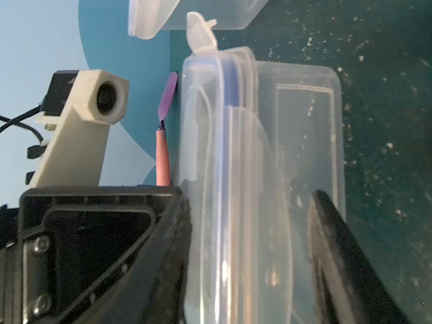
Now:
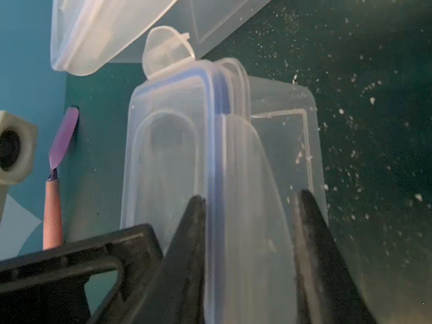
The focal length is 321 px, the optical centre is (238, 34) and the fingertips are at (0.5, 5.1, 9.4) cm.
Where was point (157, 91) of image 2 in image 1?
[196, 68]
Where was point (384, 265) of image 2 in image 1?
[364, 204]
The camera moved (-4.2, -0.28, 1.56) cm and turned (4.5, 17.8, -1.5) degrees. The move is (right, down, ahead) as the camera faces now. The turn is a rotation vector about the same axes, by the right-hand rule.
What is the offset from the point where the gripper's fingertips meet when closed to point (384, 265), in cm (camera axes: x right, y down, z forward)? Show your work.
In image 1: (364, 204)
Lens distortion: small
Corrected for the turn = (364, 204) rotated by (-4.5, -17.8, 1.5) degrees = (257, 227)
Shift in x = 257 - 384 = -127 px
Pixels from centre = 257 - 238 = 19 px
Depth = (focal length · move right - pixels from centre · move ahead) / shift = (321 · (-4.2) - 19 · 1.56) / (-127) = (-1348.2 - 29.64) / (-127) = -1377.84 / (-127) = 10.8 cm
Right of the camera ≈ 5.0 cm
Down from the camera ≈ 7.3 cm
Offset = (right, down, depth) - fingertips = (5.0, 7.3, 10.8) - (0.5, 5.1, 9.4) = (4.5, 2.2, 1.4) cm
Is that point where the fingertips would close? no
